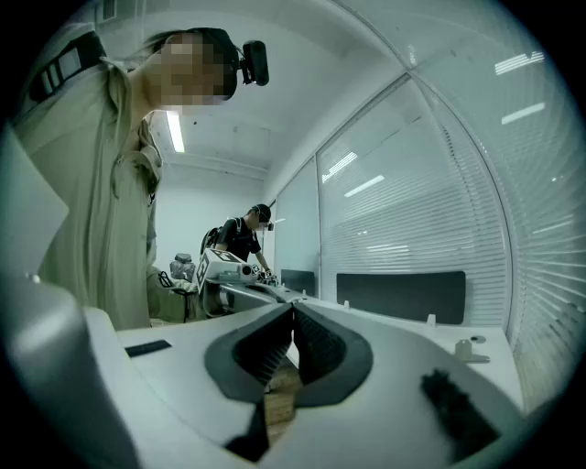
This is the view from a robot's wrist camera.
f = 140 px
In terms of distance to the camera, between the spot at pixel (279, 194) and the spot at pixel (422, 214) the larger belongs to the spot at pixel (279, 194).
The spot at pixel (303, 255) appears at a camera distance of one hundred fifty-three centimetres.
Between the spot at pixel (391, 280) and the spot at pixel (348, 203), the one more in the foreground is the spot at pixel (391, 280).
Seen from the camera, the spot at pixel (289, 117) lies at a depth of two hundred eighteen centimetres.
